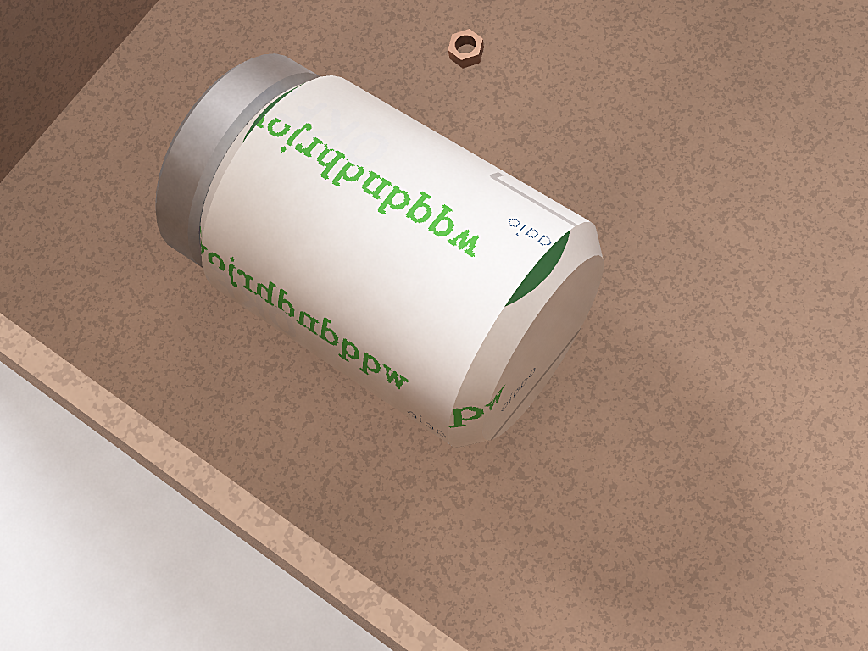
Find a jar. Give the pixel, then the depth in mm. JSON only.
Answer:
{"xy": [379, 245], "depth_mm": 296}

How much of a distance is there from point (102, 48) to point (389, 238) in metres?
0.152

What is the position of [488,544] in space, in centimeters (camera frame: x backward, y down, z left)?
(-33.4, 5.8, -1.4)

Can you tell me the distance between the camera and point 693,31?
1.250ft

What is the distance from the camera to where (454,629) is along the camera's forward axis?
327mm

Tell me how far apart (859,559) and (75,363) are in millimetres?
222

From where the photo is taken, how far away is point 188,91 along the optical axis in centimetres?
39.4

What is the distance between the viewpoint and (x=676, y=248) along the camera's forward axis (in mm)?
357

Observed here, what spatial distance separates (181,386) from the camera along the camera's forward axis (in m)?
0.359

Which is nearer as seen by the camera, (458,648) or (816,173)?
(458,648)

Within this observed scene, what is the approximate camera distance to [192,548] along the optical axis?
1.132 ft

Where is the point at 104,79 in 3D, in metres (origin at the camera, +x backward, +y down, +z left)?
(-0.399, -0.078, 0.104)

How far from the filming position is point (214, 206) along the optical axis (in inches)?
12.27

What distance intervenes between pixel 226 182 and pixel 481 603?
4.94 inches

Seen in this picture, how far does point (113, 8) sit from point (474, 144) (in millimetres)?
120

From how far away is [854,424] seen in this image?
33.4cm

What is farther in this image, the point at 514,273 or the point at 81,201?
the point at 81,201

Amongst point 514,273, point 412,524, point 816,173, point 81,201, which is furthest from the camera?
point 81,201
